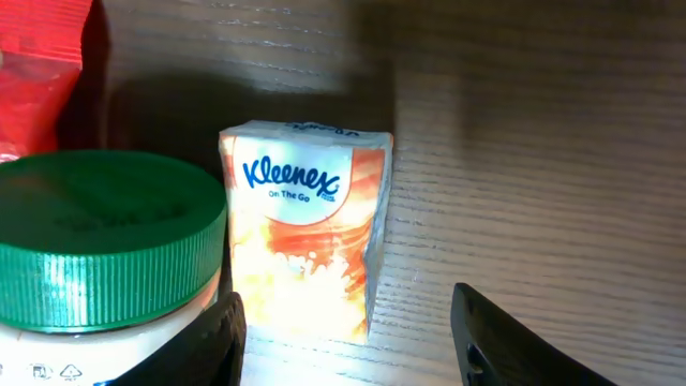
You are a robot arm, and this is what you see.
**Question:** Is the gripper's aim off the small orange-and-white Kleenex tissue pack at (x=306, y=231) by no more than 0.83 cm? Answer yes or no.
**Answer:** No

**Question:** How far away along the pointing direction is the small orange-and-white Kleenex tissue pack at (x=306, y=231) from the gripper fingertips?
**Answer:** I'd say 20 mm.

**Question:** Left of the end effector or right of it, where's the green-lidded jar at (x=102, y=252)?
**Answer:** Going by the photo, left.

